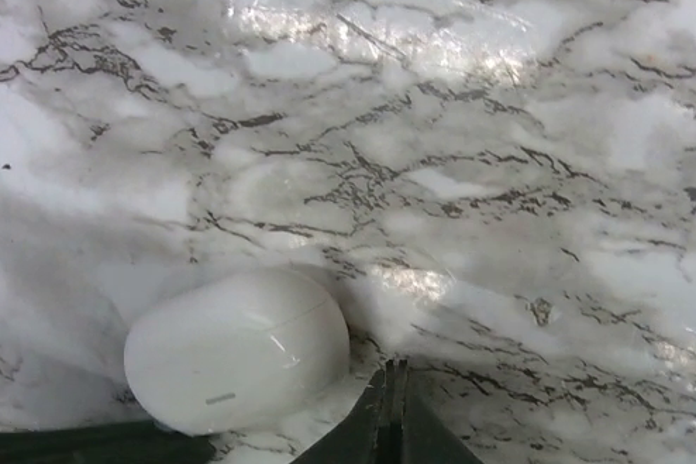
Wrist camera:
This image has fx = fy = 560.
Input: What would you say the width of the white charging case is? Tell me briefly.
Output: 39 mm
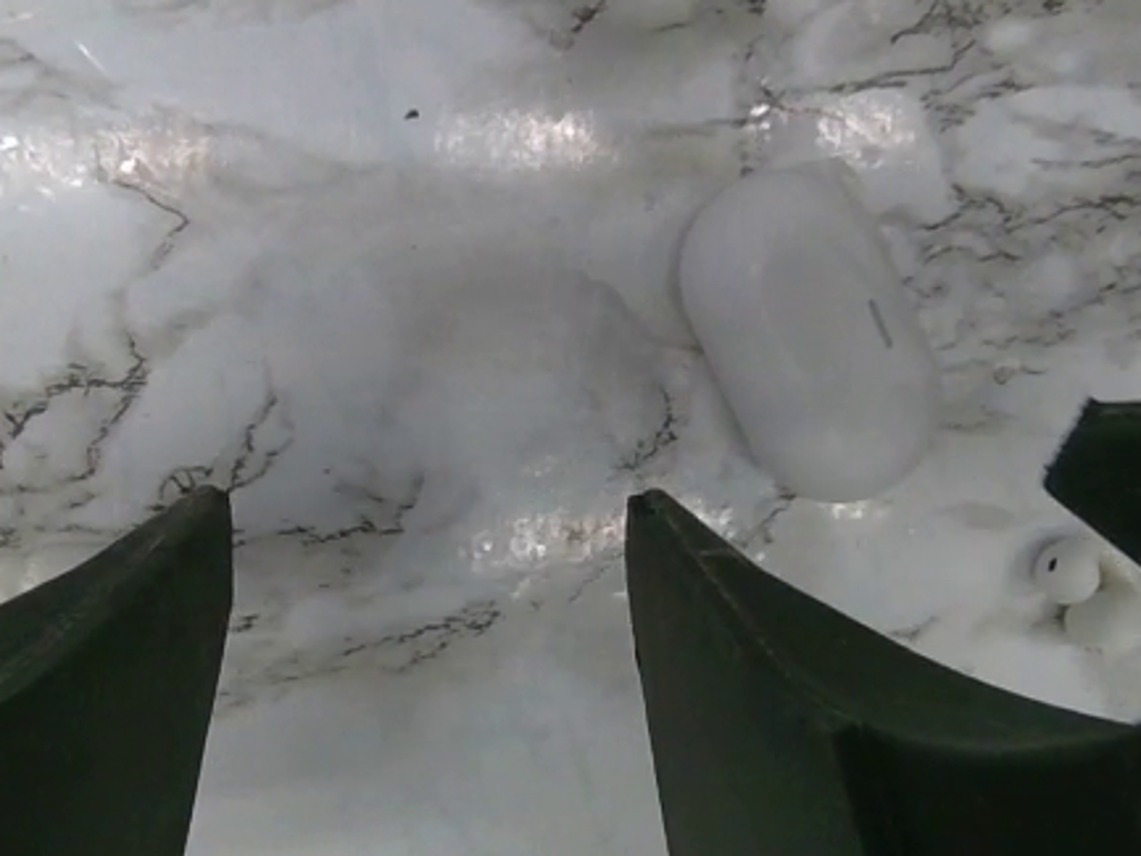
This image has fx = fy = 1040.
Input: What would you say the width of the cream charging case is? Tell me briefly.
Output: 38 mm
